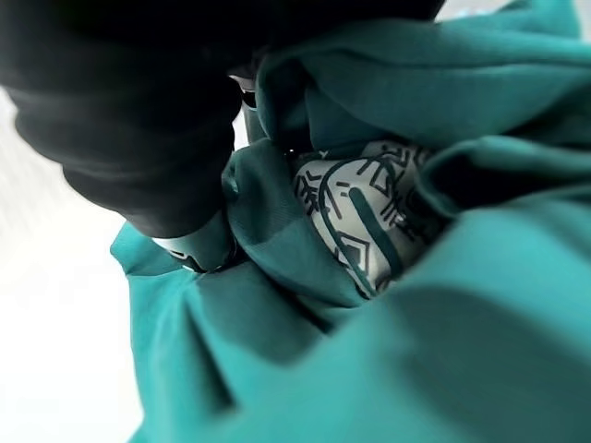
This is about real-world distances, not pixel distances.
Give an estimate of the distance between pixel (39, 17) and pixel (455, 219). 83 millimeters
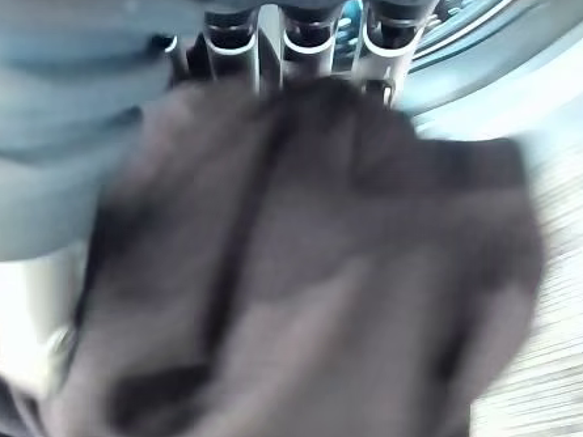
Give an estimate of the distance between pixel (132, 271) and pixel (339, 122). 48 millimeters
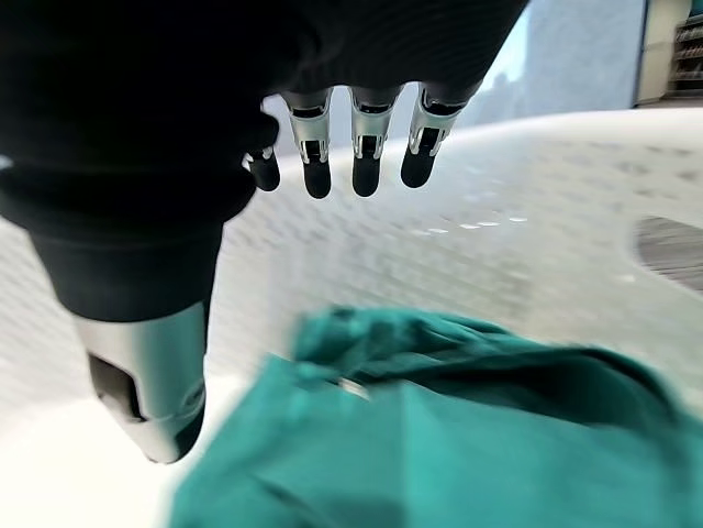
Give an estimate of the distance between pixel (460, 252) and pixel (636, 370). 126 millimeters
